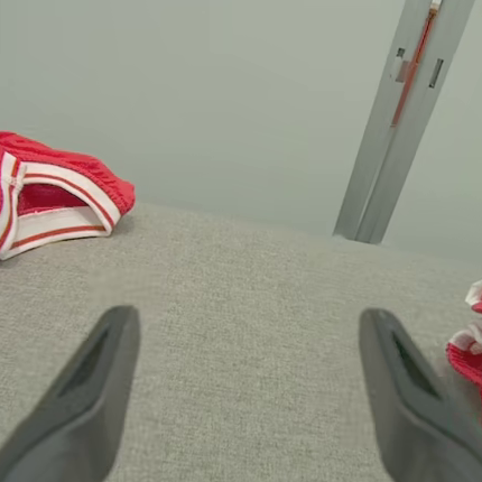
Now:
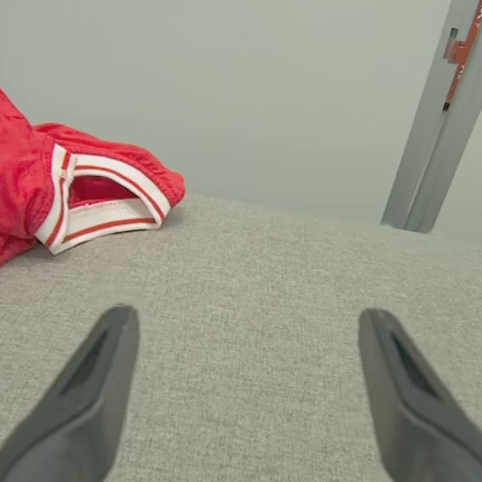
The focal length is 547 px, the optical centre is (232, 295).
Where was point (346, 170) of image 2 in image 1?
[299, 182]
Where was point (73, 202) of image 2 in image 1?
[22, 209]
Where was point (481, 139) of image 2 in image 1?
[426, 154]
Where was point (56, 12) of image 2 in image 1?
[13, 21]
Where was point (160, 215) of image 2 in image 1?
[110, 223]
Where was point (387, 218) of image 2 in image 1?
[339, 229]
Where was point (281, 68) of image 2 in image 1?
[236, 82]
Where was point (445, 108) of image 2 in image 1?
[393, 125]
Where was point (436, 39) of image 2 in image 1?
[383, 59]
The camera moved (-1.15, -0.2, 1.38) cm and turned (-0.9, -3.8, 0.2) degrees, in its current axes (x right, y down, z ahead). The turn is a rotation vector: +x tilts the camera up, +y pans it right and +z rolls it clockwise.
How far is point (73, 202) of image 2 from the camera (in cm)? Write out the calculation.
Match in image 1: (22, 209)
Lens distortion: small
Corrected for the turn = (22, 209) rotated by (0.9, 3.8, -0.2) degrees = (62, 203)
Shift in x = 62 - 73 = -11 px
Pixels from centre = 62 - 232 = -170 px
Depth = (focal length · move right - pixels from centre · move ahead) / shift = (547 · (-1.15) - (-170) · 1.38) / (-11) = (-629.05 - (-234.6)) / (-11) = -394.45 / (-11) = 35.9 cm
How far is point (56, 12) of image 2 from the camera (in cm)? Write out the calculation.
Match in image 1: (13, 21)
Lens distortion: small
Corrected for the turn = (13, 21) rotated by (0.9, 3.8, -0.2) degrees = (52, 18)
Shift in y = 18 - 12 = 6 px, too small to triangulate
Depth by eye ≈ 66.1 cm
